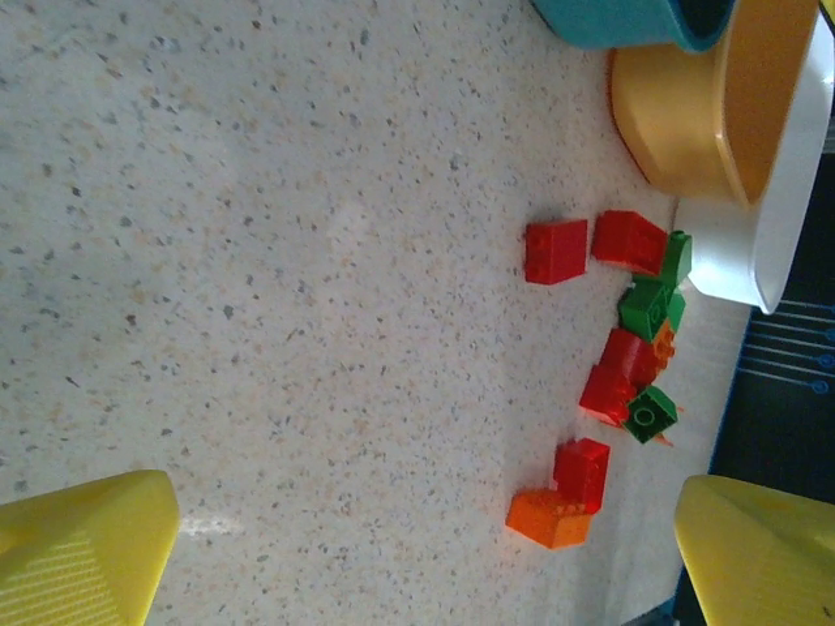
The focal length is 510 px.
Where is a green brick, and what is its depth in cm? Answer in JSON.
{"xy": [654, 414], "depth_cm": 36.4}
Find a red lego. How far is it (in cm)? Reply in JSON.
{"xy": [581, 462], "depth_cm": 32.4}
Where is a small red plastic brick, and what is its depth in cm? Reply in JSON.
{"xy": [555, 247], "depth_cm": 26.1}
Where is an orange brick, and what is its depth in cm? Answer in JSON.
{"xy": [555, 522], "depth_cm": 28.7}
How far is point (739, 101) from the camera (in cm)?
38.1
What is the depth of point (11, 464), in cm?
12.4
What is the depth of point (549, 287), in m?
0.294
